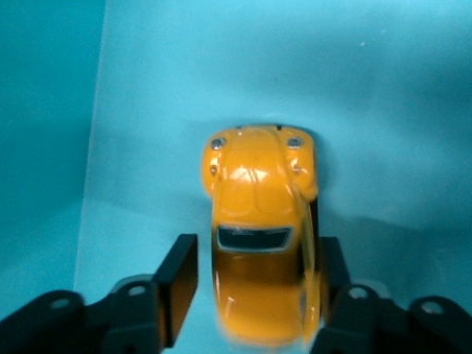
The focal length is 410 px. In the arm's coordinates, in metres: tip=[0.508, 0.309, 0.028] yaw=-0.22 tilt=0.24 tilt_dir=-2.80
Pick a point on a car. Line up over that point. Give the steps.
Car: at (258, 229)
Where the gripper would land: (257, 272)
Offset right in the picture: about 0.004 m
Offset up in the picture: about 0.025 m
Picture right, in the arm's axes = (cos(yaw), sin(yaw)) = (cos(-0.22), sin(-0.22)) = (0.976, -0.218)
Picture up, in the arm's axes = (-sin(yaw), cos(yaw)) = (0.218, 0.976)
Move = offset right * picture right + offset up * picture up = 0.004 * (0.976, -0.218) + 0.025 * (0.218, 0.976) = (0.009, 0.024) m
Target = tip + move = (0.508, 0.309) + (0.009, 0.024) = (0.517, 0.333) m
Distance to move = sqrt(0.009^2 + 0.024^2) = 0.026 m
Lined up before the move (within 0.02 m)? 0.026 >= 0.02, so no
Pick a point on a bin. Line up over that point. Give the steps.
Bin: at (29, 72)
Where the gripper would land: (257, 272)
Offset right in the picture: about -0.082 m
Offset up in the picture: about 0.083 m
Picture right, in the arm's axes = (cos(yaw), sin(yaw)) = (cos(-0.22), sin(-0.22)) = (0.976, -0.218)
Picture up, in the arm's axes = (-sin(yaw), cos(yaw)) = (0.218, 0.976)
Move = offset right * picture right + offset up * picture up = -0.082 * (0.976, -0.218) + 0.083 * (0.218, 0.976) = (-0.062, 0.099) m
Target = tip + move = (0.508, 0.309) + (-0.062, 0.099) = (0.446, 0.408) m
Distance to move = sqrt((-0.062)^2 + 0.099^2) = 0.117 m
Lined up before the move (within 0.02 m)? 0.117 >= 0.02, so no
